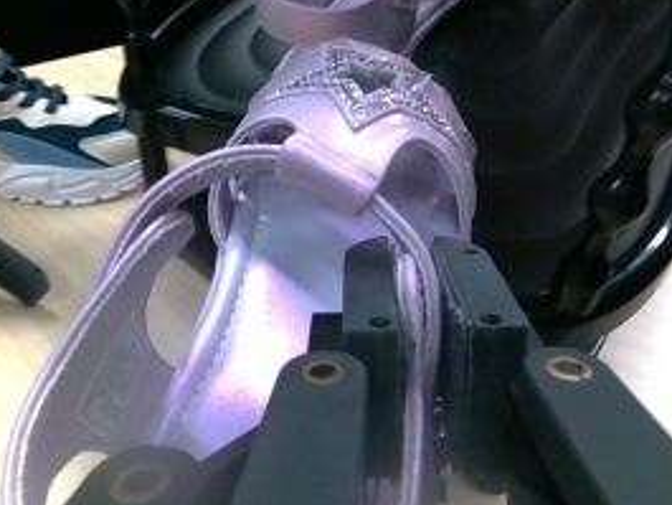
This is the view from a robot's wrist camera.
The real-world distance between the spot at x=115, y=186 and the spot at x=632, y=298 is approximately 32.4 centimetres.
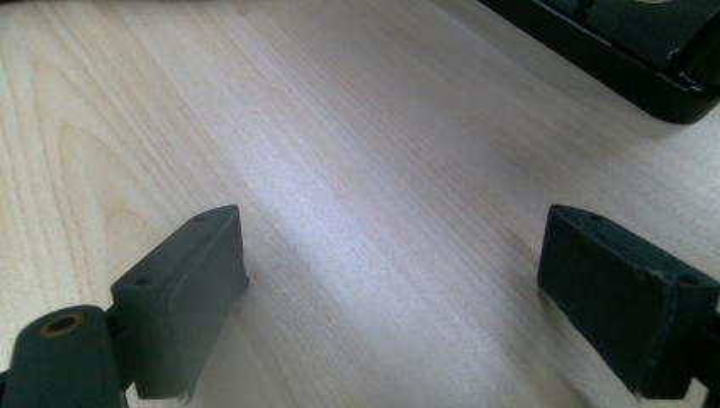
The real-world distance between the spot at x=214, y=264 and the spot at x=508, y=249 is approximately 7.8 centimetres.
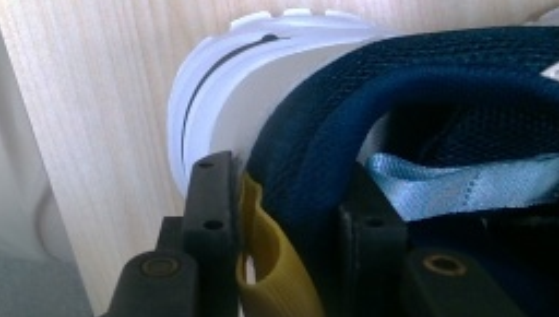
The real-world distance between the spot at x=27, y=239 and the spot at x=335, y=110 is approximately 24.7 centimetres.
